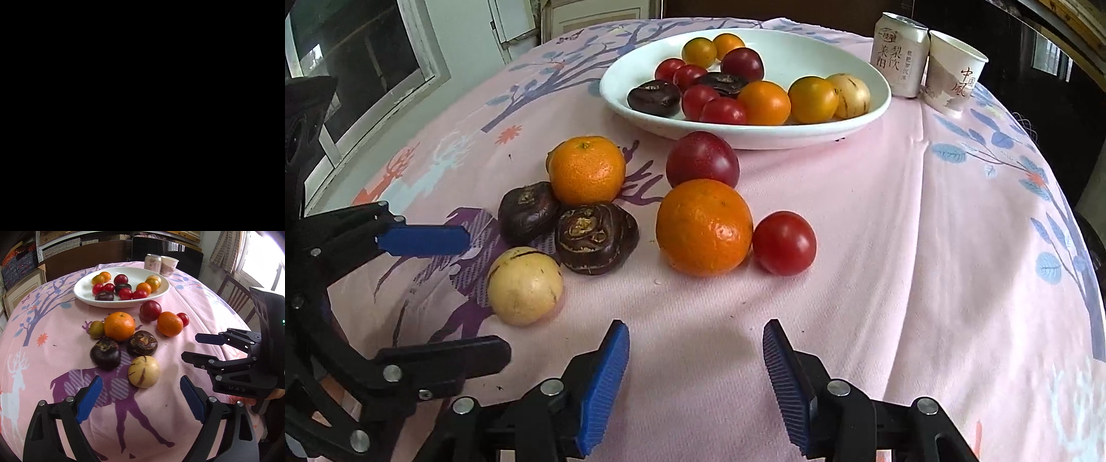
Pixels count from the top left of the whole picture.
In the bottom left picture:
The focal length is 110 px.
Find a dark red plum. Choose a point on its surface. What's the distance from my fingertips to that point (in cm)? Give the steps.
Where the fingertips would meet: at (141, 376), depth: about 13.1 cm
Dark red plum: at (150, 310), depth: about 17.6 cm
Ahead = object depth - fingertip depth = 17.6 - 13.1 = 4.5 cm
Right of the fingertips: about 1.6 cm
Down from the fingertips: about -9.7 cm
Straight-line distance = sqrt(ahead^2 + right^2 + down^2) = sqrt(4.5^2 + 1.6^2 + (-9.7)^2) = 10.8 cm
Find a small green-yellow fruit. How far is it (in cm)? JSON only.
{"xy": [96, 329], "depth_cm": 15.4}
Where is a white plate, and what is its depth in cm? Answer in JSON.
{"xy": [85, 292], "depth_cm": 23.5}
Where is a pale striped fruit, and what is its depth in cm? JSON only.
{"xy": [143, 371], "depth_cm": 11.7}
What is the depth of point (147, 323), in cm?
20.0
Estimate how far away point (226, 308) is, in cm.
28.7
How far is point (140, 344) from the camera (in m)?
0.147
